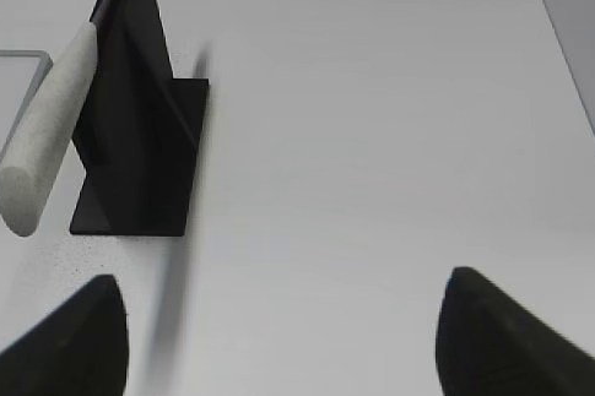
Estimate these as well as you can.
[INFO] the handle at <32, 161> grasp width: 2.3 cm
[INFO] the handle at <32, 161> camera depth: 25.8 cm
